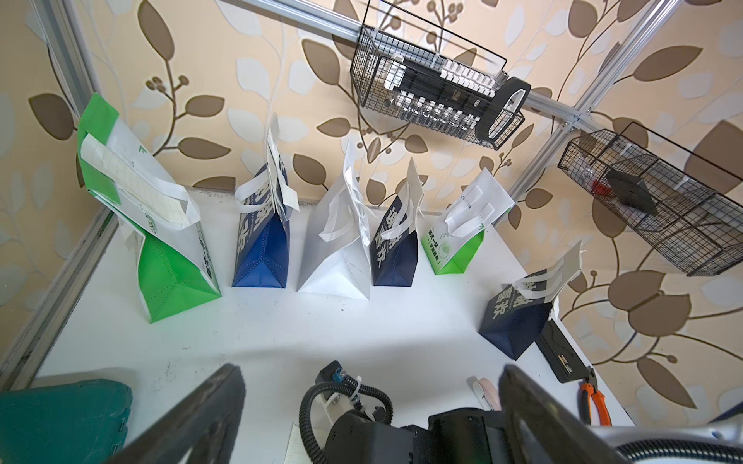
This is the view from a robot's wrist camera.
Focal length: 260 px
> How far is the green-and-white bag at <125, 176> from my fingertips? Measure in centimeters. A rough figure will do.
43 centimeters
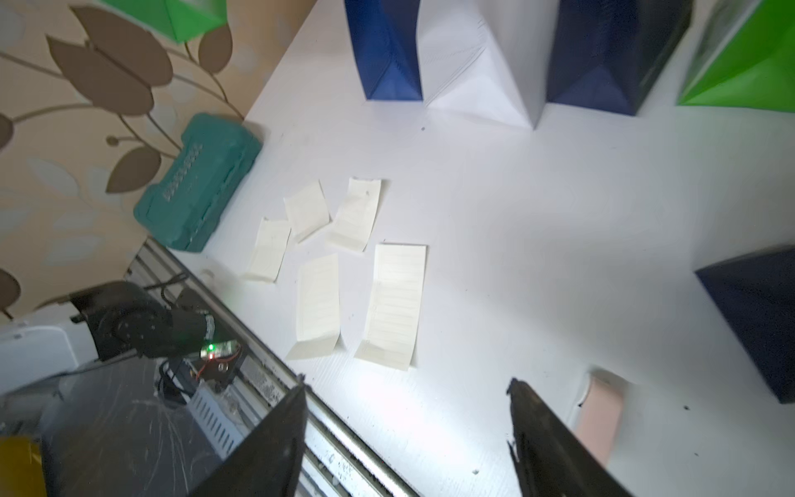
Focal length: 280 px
> How far is the navy bag at <382, 21> from my fingertips? Measure in centimeters. A rough figure will do.
41 centimeters
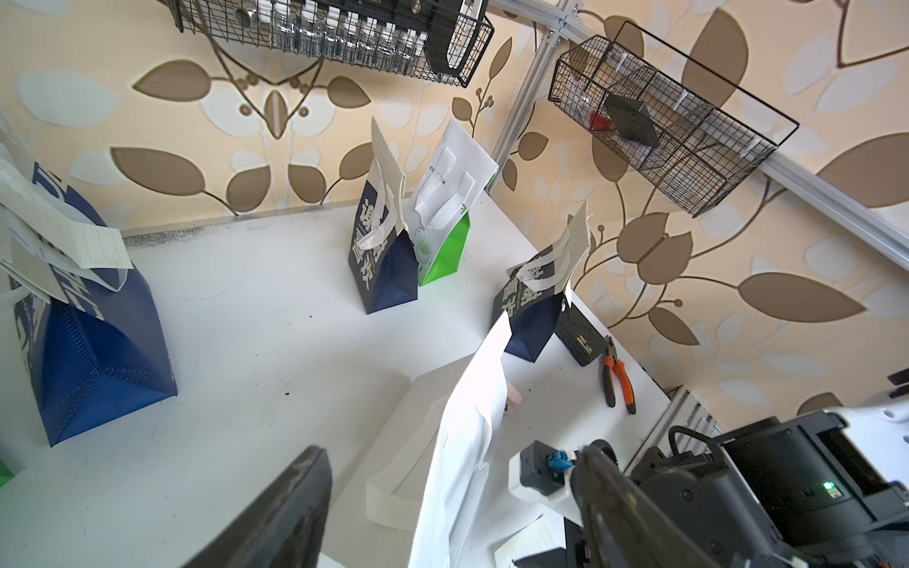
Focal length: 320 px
> How far is the lined cream receipt slip at <90, 243> from my fingertips? Measure in centimeters. A rough figure will do.
42 centimeters
